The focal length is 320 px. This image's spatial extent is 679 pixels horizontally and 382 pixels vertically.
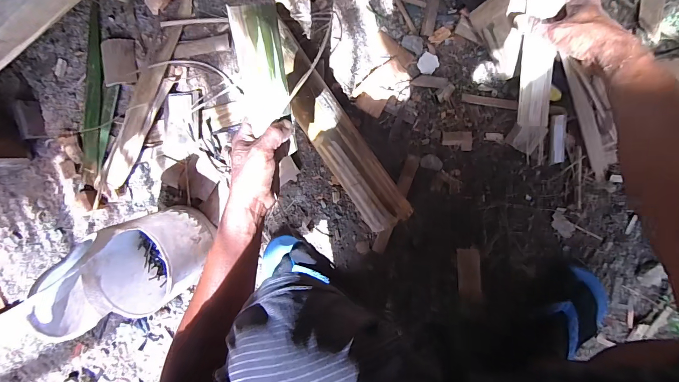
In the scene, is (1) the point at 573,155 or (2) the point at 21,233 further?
(2) the point at 21,233

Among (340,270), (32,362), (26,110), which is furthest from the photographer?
(32,362)

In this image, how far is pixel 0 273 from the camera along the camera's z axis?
0.769 m

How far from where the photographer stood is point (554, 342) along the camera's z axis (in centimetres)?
53.7

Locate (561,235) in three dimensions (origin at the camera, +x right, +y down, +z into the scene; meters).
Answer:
(0.375, 0.076, 0.547)

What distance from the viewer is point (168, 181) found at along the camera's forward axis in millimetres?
660

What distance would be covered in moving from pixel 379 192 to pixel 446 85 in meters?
0.211

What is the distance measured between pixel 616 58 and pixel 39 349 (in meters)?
1.208

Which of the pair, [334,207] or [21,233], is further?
[21,233]

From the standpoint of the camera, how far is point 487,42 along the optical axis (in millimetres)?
500

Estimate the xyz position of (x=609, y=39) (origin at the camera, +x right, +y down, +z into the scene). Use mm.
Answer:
(297, -167, 356)

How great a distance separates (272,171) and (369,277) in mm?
320

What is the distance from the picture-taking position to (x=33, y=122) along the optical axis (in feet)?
2.252

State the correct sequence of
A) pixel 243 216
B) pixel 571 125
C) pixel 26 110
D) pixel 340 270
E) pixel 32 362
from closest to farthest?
pixel 243 216 < pixel 571 125 < pixel 340 270 < pixel 26 110 < pixel 32 362

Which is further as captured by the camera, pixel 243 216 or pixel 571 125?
pixel 571 125

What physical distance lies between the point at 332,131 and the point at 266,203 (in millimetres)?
174

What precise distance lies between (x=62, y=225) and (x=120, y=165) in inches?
9.37

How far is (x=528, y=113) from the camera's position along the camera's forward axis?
464 mm

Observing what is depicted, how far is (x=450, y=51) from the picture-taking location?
1.786 feet

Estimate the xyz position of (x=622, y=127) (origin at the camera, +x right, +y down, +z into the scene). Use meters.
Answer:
(0.289, -0.065, 0.330)

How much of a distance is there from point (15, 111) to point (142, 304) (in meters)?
0.521

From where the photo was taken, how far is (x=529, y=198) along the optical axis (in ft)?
1.768

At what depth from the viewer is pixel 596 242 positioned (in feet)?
1.774
